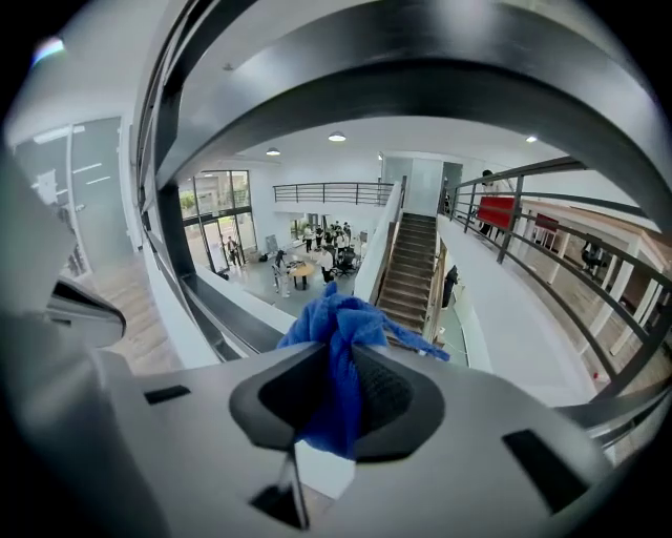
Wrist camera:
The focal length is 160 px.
Operator: Estimate how far from the lens the wide staircase at (415, 268) is.
[a] 4.13 m
[b] 0.96 m
[c] 1.99 m
[d] 0.46 m
Robot: [a]
Operator: Estimate how far from the lens the railed balcony at (337, 191) is.
[a] 4.22 m
[b] 6.43 m
Robot: [b]
Operator: Estimate how far from the lens point (456, 322) is.
[a] 14.07 m
[b] 6.23 m
[c] 9.36 m
[d] 4.14 m
Robot: [d]
